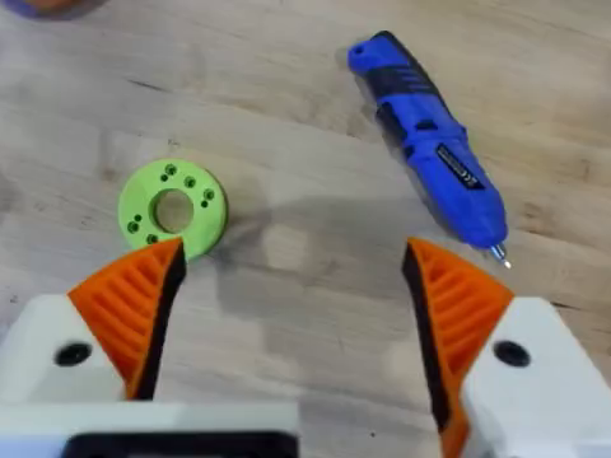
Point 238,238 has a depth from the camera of 41.4 centimeters.
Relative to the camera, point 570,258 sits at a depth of 44.4 centimeters.
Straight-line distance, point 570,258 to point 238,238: 30.6 centimeters.
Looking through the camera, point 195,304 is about 41.0 centimeters away.
